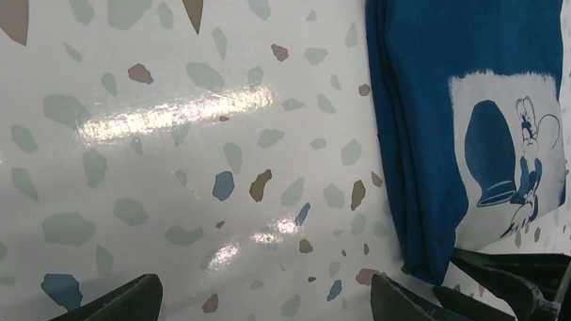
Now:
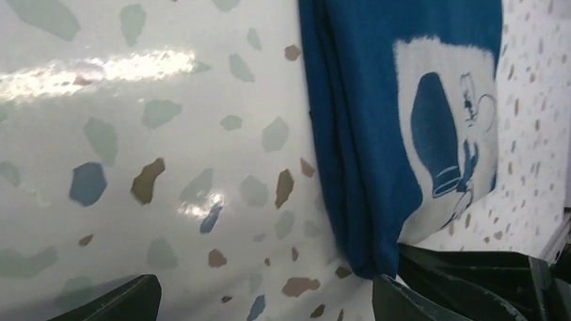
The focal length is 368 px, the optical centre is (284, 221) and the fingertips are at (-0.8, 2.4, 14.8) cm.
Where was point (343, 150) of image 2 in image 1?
[405, 165]
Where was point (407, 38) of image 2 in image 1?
[461, 74]
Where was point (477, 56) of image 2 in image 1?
[536, 81]
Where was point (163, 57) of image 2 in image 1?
[273, 100]
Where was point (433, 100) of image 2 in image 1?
[487, 123]
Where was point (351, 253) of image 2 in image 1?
[408, 253]
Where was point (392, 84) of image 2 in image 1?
[448, 112]
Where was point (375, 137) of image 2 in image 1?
[431, 156]
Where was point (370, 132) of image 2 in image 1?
[427, 151]
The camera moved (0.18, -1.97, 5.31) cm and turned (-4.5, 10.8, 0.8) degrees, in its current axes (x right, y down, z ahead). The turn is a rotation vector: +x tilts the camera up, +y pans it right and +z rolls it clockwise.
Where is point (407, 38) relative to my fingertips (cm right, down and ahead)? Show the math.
Match in image 1: (461, 74)
Lens distortion: small
Without the rotation = (461, 74) rotated by (4.5, -10.8, -0.8) degrees = (384, 49)
Shift in x = 384 - 407 = -23 px
Pixels from centre = 384 - 284 = 100 px
Depth = (focal length * move right - pixels from centre * move ahead) / shift = (368 * 0.18 - 100 * 5.31) / (-23) = (66.24 - 531) / (-23) = -464.76 / (-23) = 20.2 cm
Right of the camera ~ 6.9 cm
Down from the camera ~ -10.2 cm
From the fingertips = (right, down, depth) - fingertips = (6.9, -10.2, 20.2) - (-0.8, 2.4, 14.8) = (7.7, -12.6, 5.4) cm
Is that point where the fingertips would close? no
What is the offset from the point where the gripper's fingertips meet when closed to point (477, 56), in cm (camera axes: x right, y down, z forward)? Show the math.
Match in image 1: (536, 81)
Lens distortion: small
Without the rotation = (536, 81) rotated by (4.5, -10.8, -0.8) degrees = (449, 60)
Shift in x = 449 - 477 = -28 px
Pixels from centre = 449 - 284 = 165 px
Depth = (focal length * move right - pixels from centre * move ahead) / shift = (368 * 0.18 - 165 * 5.31) / (-28) = (66.24 - 876.15) / (-28) = -809.91 / (-28) = 28.9 cm
Right of the camera ~ 15.4 cm
Down from the camera ~ -13.1 cm
From the fingertips = (right, down, depth) - fingertips = (15.4, -13.1, 28.9) - (-0.8, 2.4, 14.8) = (16.2, -15.5, 14.1) cm
Is that point where the fingertips would close? no
